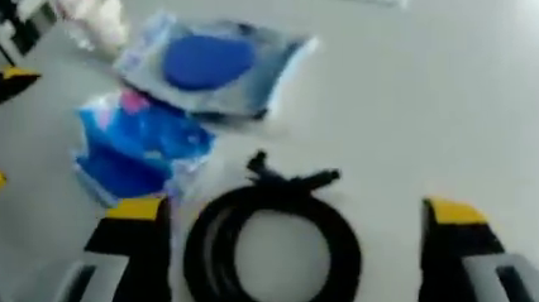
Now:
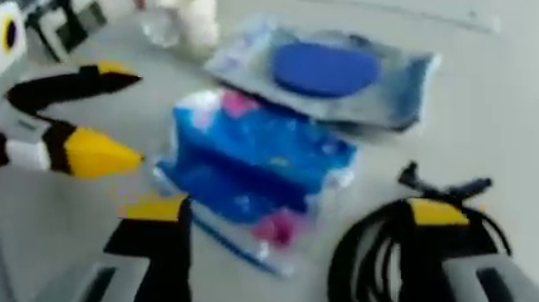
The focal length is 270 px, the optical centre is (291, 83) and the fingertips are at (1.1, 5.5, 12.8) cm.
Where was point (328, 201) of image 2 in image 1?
[182, 185]
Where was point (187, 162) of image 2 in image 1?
[94, 157]
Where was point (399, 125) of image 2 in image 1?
[256, 114]
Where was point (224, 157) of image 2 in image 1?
[116, 152]
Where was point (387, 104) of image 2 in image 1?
[249, 94]
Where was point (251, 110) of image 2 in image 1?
[142, 107]
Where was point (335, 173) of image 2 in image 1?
[183, 162]
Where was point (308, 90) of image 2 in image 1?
[186, 84]
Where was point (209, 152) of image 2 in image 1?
[107, 148]
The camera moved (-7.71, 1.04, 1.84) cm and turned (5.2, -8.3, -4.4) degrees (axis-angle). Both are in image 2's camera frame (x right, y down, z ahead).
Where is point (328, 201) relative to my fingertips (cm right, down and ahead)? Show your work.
In image 1: (182, 185)
Lens distortion: too large to triangulate
Depth by eye ~ 16.5 cm
Right of the camera ~ 2.5 cm
Down from the camera ~ 7.8 cm
Offset = (right, down, depth) - fingertips = (2.5, 7.8, 16.5) - (1.1, 5.5, 12.8) = (1.4, 2.3, 3.7) cm
Between the fingers? no
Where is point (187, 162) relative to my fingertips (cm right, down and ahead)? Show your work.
In image 1: (94, 157)
Lens distortion: too large to triangulate
Depth by eye ~ 18.9 cm
Right of the camera ~ -7.9 cm
Down from the camera ~ 6.0 cm
Offset = (right, down, depth) - fingertips = (-7.9, 6.0, 18.9) - (1.1, 5.5, 12.8) = (-9.0, 0.5, 6.1) cm
Between the fingers? no
